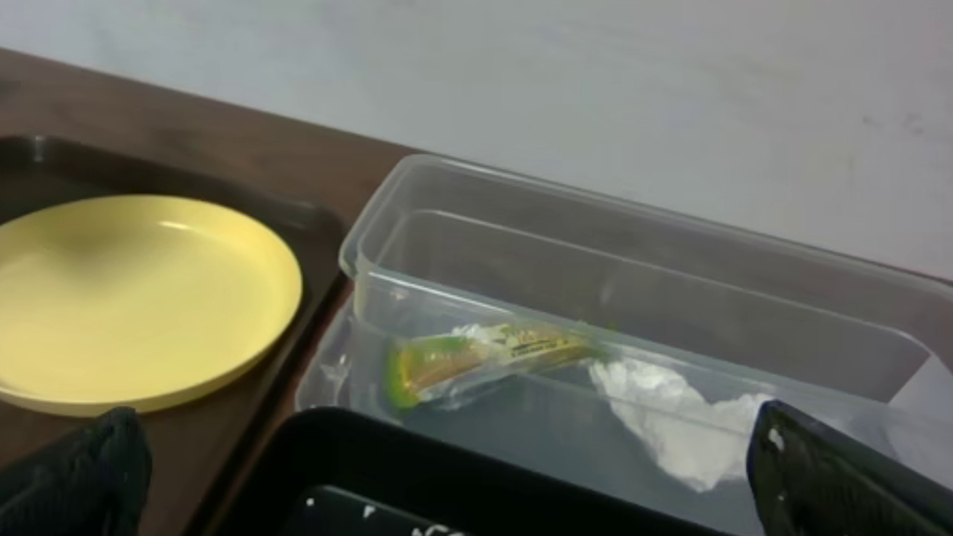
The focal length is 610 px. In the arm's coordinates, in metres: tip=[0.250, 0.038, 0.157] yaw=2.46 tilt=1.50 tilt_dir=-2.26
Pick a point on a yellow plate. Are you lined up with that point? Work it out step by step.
Yellow plate: at (117, 301)
Going straight down, the gripper lands: below the image
Gap right in the image ≈ -0.164 m
Gap up in the image ≈ 0.216 m
Image right, in the arm's axes = (cos(yaw), sin(yaw)) = (cos(2.46), sin(2.46)) = (-0.777, 0.630)
Image up, in the arm's axes = (-sin(yaw), cos(yaw)) = (-0.630, -0.777)
Move = gap right * image right + gap up * image up = -0.164 * (-0.777, 0.630) + 0.216 * (-0.630, -0.777) = (-0.009, -0.271) m
Goal = tip + move = (0.250, 0.038) + (-0.009, -0.271) = (0.241, -0.233) m
Length of the move = sqrt((-0.009)^2 + (-0.271)^2) = 0.271 m
Lined up (within 0.02 m)? 0.271 >= 0.02, so no
